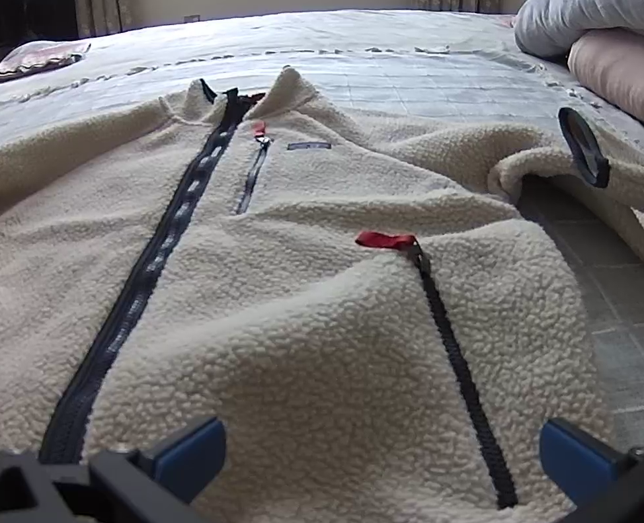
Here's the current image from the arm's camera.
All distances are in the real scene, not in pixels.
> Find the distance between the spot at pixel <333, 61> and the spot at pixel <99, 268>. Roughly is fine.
0.69 m
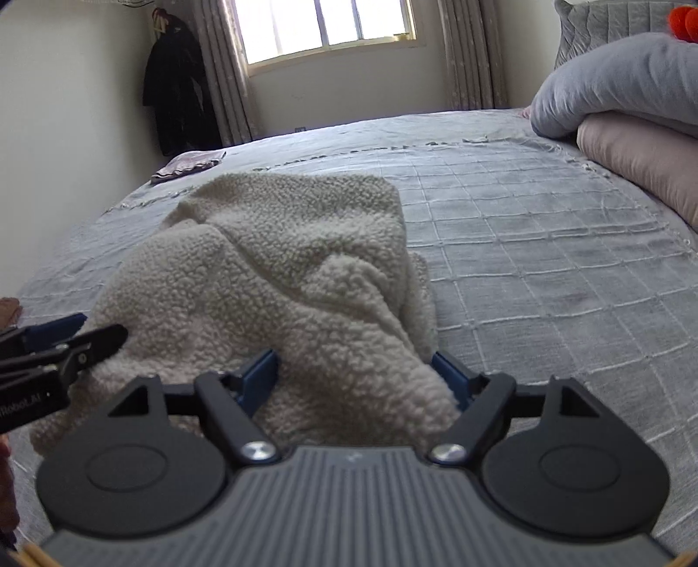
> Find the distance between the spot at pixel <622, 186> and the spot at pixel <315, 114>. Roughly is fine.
2.27 m
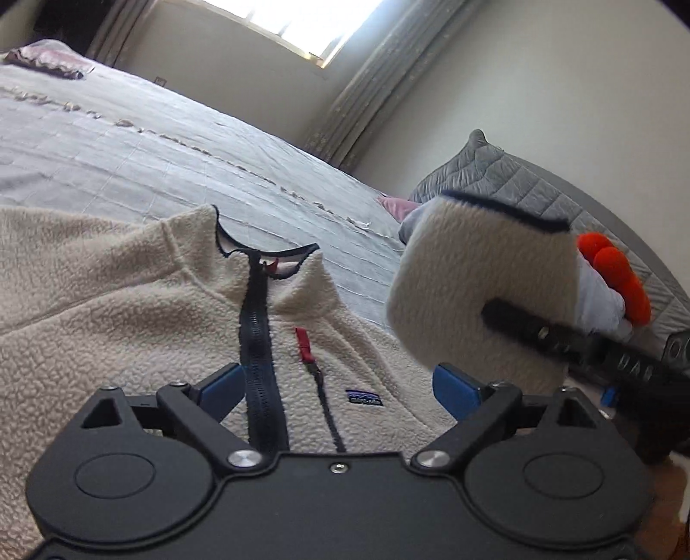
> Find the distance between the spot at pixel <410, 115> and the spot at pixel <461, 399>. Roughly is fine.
2.50 m
